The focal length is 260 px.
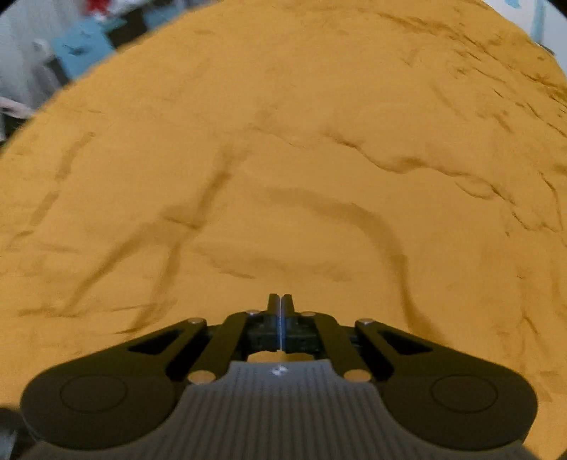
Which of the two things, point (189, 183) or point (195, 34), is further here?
point (195, 34)

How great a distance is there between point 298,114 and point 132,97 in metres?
0.445

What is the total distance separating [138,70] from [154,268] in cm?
65.9

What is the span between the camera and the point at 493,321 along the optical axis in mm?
193

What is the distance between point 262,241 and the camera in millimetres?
278

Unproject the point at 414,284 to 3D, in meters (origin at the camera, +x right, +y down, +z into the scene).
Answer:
(0.124, 0.045, 0.223)

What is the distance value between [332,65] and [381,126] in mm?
258

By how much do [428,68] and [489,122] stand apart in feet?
0.716

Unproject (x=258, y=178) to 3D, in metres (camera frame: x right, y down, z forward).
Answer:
(-0.030, -0.074, 0.328)

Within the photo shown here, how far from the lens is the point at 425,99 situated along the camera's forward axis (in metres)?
0.390

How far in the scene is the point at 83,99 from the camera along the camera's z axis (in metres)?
0.535

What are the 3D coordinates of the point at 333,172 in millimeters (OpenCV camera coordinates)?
(64, -79, 315)

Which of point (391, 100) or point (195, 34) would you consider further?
point (195, 34)

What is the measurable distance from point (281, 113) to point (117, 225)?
30.7 centimetres

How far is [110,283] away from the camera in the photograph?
0.274 m

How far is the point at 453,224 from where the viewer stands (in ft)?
0.829

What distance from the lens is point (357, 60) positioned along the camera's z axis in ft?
1.629

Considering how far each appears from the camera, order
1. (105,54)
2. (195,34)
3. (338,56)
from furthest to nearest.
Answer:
(105,54) > (195,34) > (338,56)

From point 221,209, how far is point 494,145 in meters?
0.444

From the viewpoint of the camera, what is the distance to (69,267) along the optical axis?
0.959 feet

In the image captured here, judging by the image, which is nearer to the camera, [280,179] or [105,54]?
[280,179]

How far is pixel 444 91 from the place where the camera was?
40.3 centimetres

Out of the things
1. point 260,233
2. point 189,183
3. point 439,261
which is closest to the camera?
point 439,261
